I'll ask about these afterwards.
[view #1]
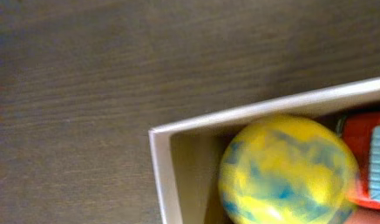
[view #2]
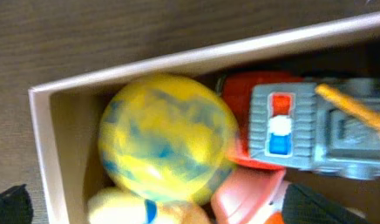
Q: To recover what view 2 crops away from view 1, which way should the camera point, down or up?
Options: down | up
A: up
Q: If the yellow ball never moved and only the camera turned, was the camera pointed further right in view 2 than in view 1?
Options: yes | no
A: yes
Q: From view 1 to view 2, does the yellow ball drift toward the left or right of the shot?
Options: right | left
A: left
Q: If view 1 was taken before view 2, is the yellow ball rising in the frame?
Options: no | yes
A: yes
